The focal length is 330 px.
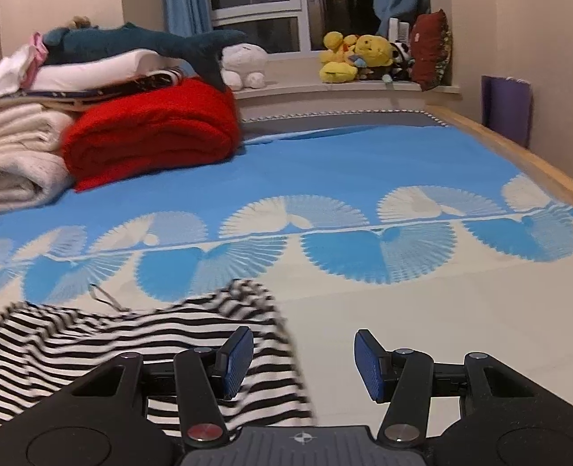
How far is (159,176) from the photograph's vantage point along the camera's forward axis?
0.955 m

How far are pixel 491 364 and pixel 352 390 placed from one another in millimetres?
271

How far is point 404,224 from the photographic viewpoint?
579 millimetres

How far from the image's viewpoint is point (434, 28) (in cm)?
117.3

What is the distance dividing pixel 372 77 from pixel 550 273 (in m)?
1.290

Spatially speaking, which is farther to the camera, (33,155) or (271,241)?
(33,155)

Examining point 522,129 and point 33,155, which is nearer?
point 33,155

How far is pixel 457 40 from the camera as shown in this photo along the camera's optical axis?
1178 mm

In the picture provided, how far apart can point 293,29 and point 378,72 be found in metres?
0.931

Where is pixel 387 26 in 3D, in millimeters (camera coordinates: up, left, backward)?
(1203, -554, -1598)

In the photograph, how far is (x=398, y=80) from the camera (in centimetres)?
140.1

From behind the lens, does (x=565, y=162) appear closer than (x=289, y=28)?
Yes

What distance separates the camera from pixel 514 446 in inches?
1.62

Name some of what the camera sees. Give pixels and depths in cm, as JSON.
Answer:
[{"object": "rolled red blanket", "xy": [151, 136], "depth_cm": 90.9}, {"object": "plush shark", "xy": [138, 42], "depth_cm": 95.2}]

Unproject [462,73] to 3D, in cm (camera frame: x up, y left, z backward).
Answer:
(74.9, -78.7, -124.5)

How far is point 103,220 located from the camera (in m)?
0.749

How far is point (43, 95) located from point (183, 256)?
0.921m

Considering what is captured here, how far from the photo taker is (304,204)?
68.8 cm
